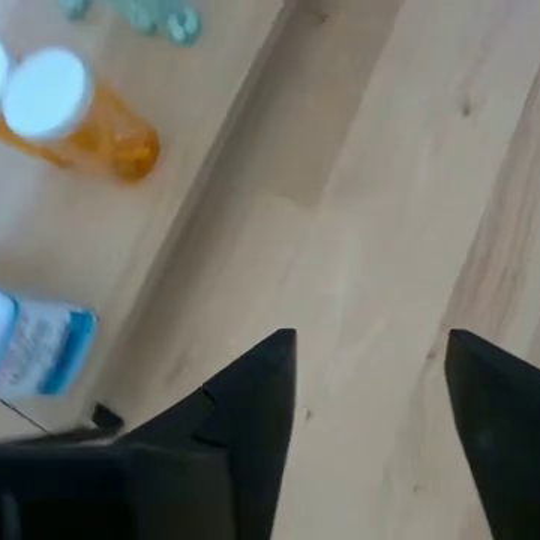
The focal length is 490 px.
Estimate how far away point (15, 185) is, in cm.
30.2
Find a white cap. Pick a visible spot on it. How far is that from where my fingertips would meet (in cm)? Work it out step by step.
Where the fingertips would meet: at (371, 359), depth ~ 11.0 cm
White cap: at (47, 102), depth ~ 21.9 cm
Forward = object depth - fingertip depth = 21.9 - 11.0 = 10.9 cm
Right of the fingertips ~ -13.8 cm
Down from the fingertips ~ -9.7 cm
Total distance = sqrt(forward**2 + right**2 + down**2) = sqrt(10.9**2 + (-13.8)**2 + (-9.7)**2) = 20.1 cm
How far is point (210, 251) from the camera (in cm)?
31.0
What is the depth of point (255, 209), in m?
0.308
